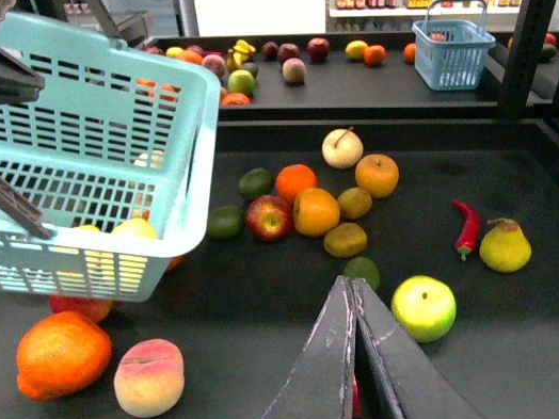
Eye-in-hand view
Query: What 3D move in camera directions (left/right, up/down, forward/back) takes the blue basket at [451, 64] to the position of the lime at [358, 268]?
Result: 0.351 m to the left, then 0.505 m down, then 0.652 m back
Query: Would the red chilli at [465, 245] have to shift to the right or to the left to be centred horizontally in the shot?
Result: left
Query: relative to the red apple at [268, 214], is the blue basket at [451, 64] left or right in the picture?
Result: right
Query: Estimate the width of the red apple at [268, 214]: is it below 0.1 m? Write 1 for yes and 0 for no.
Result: 1
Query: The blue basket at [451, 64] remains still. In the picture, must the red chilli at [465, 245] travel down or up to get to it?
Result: up
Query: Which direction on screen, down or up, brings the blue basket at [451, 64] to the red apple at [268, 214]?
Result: down
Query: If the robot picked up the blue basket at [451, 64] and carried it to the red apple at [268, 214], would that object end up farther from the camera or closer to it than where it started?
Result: closer
